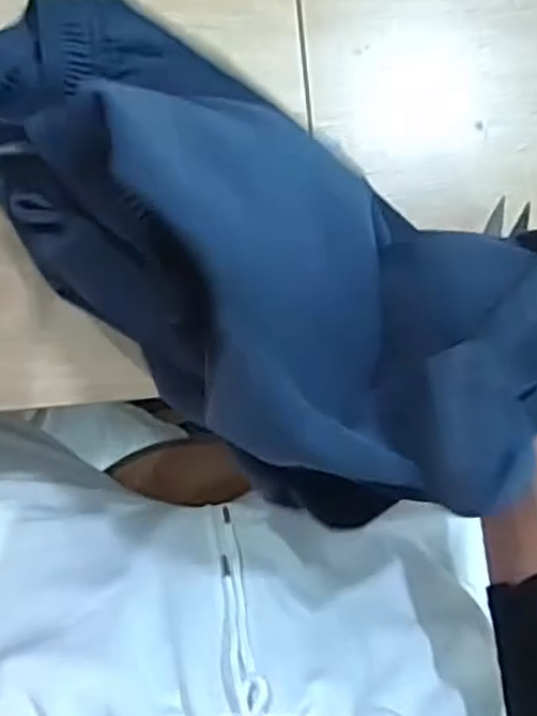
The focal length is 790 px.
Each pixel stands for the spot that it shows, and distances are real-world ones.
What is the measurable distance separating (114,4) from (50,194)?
0.141 m

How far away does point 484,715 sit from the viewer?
0.501 meters

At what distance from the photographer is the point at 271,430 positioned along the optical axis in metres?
0.417

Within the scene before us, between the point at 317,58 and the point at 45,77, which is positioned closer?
the point at 45,77

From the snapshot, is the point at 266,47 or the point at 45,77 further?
the point at 266,47

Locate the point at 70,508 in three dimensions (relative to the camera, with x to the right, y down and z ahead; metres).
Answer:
(-0.146, 0.108, 0.581)

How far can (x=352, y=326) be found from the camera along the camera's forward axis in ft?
1.478

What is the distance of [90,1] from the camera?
1.621 feet

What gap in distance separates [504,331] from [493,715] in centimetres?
23.9

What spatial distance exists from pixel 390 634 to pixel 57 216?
337 mm

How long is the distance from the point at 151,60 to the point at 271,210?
160mm

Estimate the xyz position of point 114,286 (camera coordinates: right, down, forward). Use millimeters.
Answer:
(-94, -45, 473)

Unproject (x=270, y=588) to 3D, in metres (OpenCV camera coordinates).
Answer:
(0.000, 0.146, 0.524)

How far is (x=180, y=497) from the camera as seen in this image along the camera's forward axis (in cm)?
64.6

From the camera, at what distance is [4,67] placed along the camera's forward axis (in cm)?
47.3

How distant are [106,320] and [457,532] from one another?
0.994 ft

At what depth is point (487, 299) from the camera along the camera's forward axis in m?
0.440

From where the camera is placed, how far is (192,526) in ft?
1.903

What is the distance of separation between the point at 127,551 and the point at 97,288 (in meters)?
0.192

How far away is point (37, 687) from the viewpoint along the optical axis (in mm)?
461
